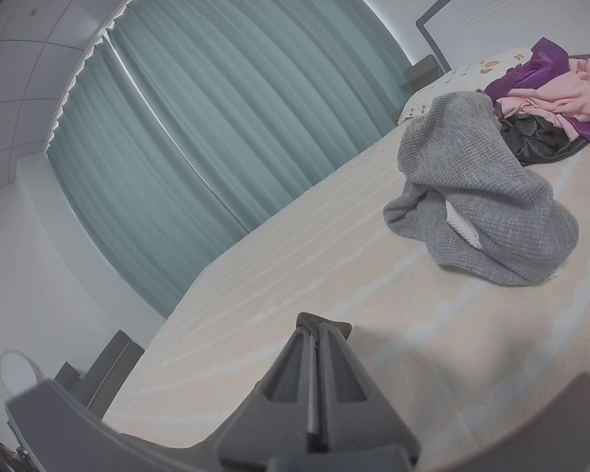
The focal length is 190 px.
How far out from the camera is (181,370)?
0.328 meters

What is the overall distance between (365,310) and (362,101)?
4.591 ft

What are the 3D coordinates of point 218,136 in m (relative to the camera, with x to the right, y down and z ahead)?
(-0.539, -0.676, 1.194)

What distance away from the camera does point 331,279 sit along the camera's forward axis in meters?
0.268

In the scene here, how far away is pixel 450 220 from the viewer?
146 millimetres

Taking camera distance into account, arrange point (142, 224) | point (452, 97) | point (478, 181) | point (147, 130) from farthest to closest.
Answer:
point (142, 224) → point (147, 130) → point (452, 97) → point (478, 181)

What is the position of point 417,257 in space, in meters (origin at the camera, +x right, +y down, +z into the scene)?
(0.135, 0.025, 0.189)

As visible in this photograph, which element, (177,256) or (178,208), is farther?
(177,256)

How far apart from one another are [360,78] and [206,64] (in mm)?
1071

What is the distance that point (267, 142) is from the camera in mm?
1203

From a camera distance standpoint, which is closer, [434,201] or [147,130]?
[434,201]

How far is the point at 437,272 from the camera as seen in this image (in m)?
0.157

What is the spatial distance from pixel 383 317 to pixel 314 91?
1360 mm

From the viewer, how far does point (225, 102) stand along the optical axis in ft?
3.602

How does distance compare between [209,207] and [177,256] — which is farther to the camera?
[177,256]

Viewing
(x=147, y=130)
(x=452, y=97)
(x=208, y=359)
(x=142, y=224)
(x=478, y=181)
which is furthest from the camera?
(x=142, y=224)

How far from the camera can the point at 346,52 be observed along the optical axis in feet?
3.151

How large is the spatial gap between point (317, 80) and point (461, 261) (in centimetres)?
138.6

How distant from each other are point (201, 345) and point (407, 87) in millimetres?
1789

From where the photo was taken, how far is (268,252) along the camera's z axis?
1.868 feet

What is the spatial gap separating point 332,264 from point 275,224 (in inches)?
22.61

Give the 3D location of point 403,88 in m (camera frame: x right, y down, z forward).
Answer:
(0.774, -1.066, 1.044)

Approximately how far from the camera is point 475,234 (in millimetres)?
114
